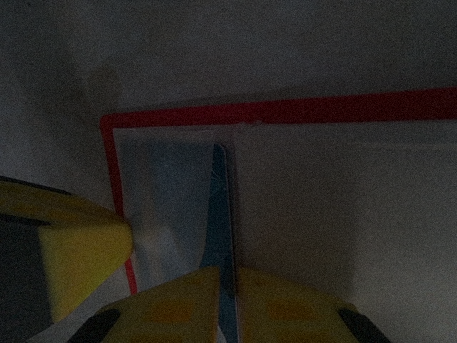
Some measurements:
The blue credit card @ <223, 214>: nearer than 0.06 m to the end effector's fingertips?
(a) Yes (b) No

a

